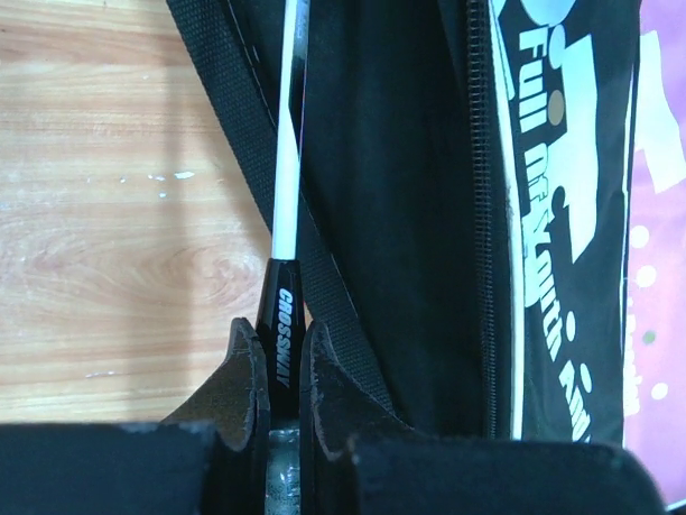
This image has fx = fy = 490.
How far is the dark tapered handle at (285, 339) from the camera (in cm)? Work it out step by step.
Real span ~ 1.1 cm
Edges: (260, 339), (303, 339)
Span in pixels = 303 - 260 = 43 px
Distance = focal length * real span / span in pixels = 490 * 1.1 / 43 = 12.5 cm
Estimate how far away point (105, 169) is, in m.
0.213
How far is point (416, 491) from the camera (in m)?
0.031
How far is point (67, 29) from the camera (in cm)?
19.8
